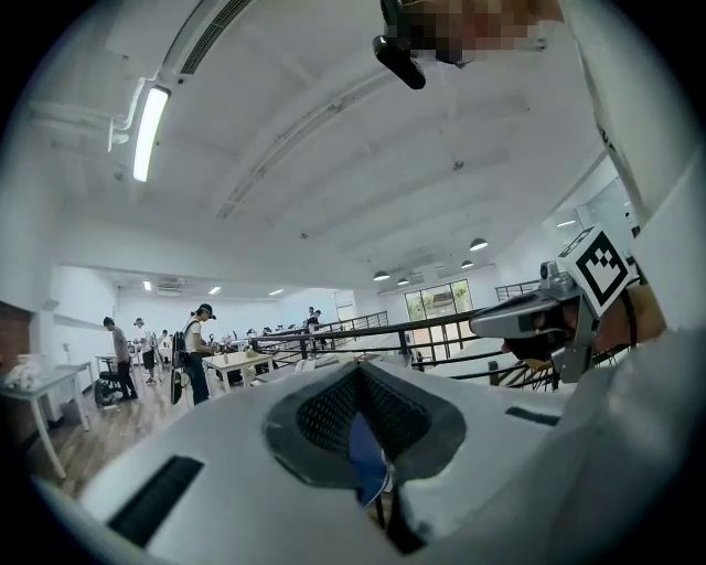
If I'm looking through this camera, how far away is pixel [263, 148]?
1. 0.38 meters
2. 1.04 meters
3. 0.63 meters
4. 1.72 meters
4. 1.72 meters
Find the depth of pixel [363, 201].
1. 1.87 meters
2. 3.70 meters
2. 3.70 meters
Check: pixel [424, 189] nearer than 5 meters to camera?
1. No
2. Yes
2. Yes
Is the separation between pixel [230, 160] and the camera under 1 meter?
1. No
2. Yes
1. No
